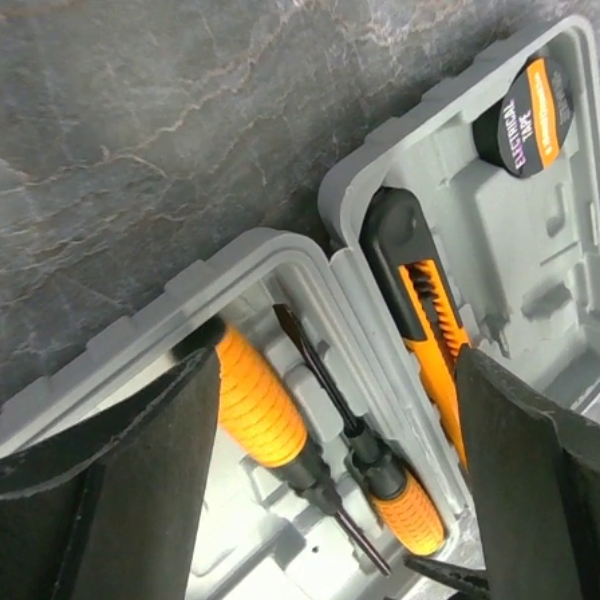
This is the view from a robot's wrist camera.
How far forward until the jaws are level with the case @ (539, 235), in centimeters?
About 9.8 centimeters
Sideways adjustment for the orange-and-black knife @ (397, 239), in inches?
0.7 inches to the right
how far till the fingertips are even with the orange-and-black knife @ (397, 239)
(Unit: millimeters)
About 51 millimeters
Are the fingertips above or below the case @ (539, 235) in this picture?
Below
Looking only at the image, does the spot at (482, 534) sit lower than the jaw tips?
Yes
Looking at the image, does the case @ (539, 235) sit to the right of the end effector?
Yes
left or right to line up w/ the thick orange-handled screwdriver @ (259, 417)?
Left
